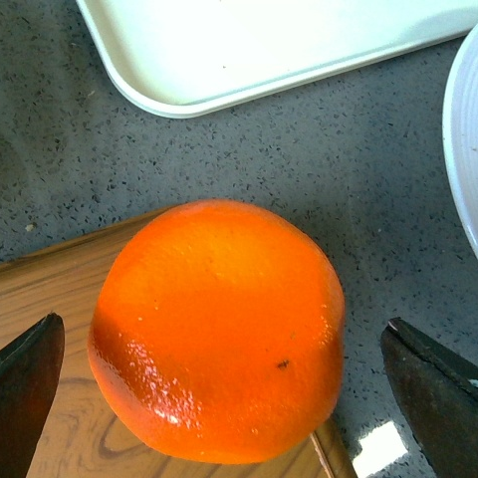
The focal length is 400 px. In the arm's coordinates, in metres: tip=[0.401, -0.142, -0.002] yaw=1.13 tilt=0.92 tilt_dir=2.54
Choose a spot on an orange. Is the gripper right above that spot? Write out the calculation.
Orange: at (216, 344)
Going straight down, the gripper lands at: (220, 328)
Error right in the picture ≈ -0.004 m
Error up in the picture ≈ -0.005 m
Picture right, in the arm's axes = (cos(yaw), sin(yaw)) = (cos(1.13), sin(1.13)) = (0.427, 0.904)
Picture up, in the arm's axes = (-sin(yaw), cos(yaw)) = (-0.904, 0.427)
Move = error right · picture right + error up · picture up = -0.004 · (0.427, 0.904) + (-0.005) · (-0.904, 0.427) = (0.003, -0.006) m
Target = tip + move = (0.401, -0.142) + (0.003, -0.006) = (0.404, -0.148) m
Distance to move = √(0.003² + (-0.006)²) = 0.007 m
Lined up (within 0.02 m)? 0.007 < 0.02, so yes
